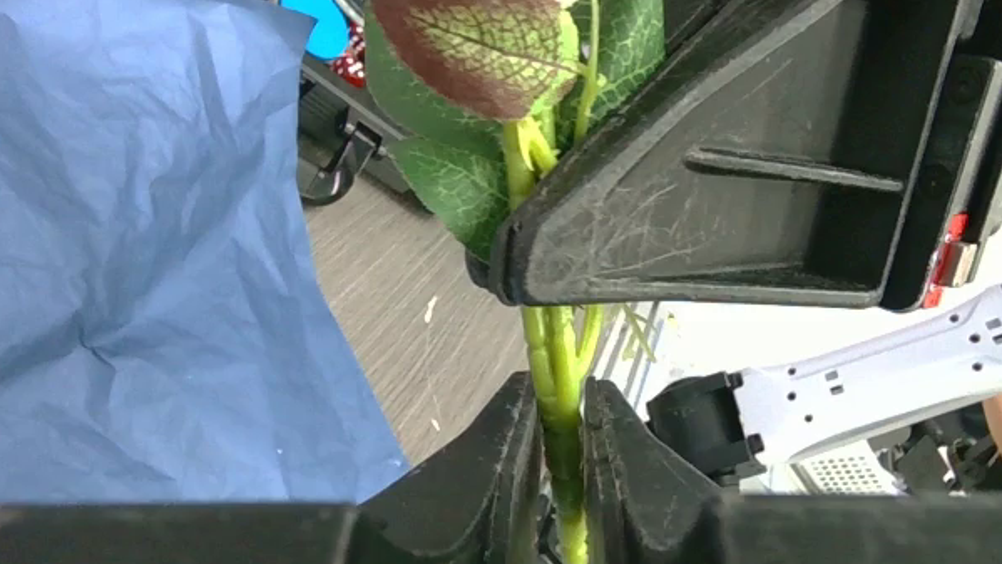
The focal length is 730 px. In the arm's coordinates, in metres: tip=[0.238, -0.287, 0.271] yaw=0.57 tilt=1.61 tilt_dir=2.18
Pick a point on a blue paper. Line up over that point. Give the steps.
Blue paper: pixel (109, 357)
Spot straight below the gripper: (554, 386)
Gap right in the picture: about -0.035 m
Gap up in the picture: about 0.114 m
Picture right, in the arm's axes = (cos(yaw), sin(yaw)) = (cos(0.57), sin(0.57)) = (0.842, 0.540)
Picture up, in the arm's axes = (-sin(yaw), cos(yaw)) = (-0.540, 0.842)
Move = gap right * picture right + gap up * picture up = -0.035 * (0.842, 0.540) + 0.114 * (-0.540, 0.842) = (-0.091, 0.077) m
Target = tip + move = (0.238, -0.287) + (-0.091, 0.077) = (0.147, -0.210) m
Length of the move = sqrt((-0.091)^2 + 0.077^2) = 0.119 m
Lined up before the move (within 0.02 m)? 0.119 >= 0.02, so no
